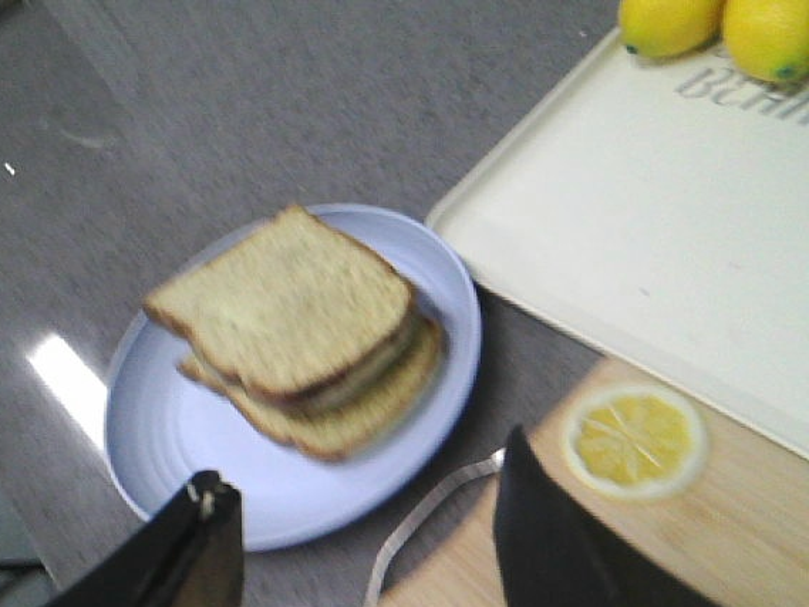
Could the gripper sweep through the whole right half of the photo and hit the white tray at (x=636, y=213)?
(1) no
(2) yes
2
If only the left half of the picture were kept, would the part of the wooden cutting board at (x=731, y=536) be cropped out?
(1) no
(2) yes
2
